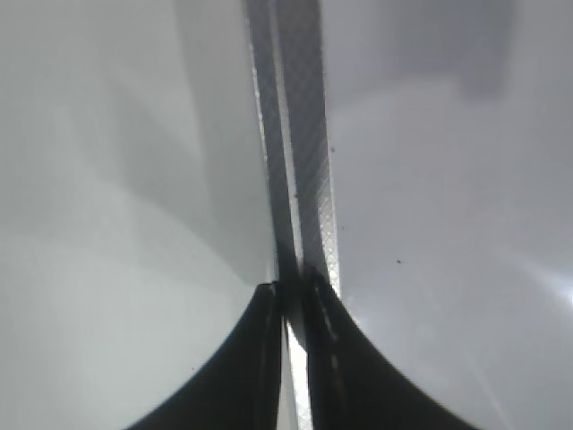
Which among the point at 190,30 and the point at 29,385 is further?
the point at 29,385

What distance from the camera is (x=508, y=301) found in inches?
5.72

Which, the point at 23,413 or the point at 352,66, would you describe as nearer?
the point at 352,66

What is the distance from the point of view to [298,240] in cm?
12.6

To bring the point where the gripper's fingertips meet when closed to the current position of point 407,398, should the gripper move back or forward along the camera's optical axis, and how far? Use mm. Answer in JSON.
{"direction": "back", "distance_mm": 52}

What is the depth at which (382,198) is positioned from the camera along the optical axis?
13.0 cm

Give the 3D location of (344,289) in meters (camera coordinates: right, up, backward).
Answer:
(0.018, -0.028, -0.138)

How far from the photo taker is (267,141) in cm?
11.7

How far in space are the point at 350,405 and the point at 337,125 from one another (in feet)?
0.234

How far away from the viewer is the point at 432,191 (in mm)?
130

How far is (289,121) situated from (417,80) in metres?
0.036

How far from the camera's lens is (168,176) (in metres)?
0.126

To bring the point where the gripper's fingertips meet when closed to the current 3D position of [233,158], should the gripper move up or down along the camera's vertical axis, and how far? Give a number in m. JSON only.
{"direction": "up", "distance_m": 0.044}

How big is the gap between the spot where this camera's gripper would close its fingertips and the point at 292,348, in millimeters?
21

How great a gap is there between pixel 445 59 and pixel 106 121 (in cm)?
9.2

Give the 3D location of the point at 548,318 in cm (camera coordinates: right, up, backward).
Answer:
(8.8, -3.9, -14.9)

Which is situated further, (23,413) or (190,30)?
(23,413)

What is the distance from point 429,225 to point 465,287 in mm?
26

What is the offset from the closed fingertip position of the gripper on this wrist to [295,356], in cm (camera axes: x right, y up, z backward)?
(0.0, -1.7, -1.7)

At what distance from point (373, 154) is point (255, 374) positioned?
71mm

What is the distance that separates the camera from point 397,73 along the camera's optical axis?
117 millimetres

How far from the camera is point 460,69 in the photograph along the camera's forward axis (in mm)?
118

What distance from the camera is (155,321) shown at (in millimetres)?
143

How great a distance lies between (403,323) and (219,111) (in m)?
0.090

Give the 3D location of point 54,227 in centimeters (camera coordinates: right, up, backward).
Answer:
(-6.8, -0.8, -12.9)
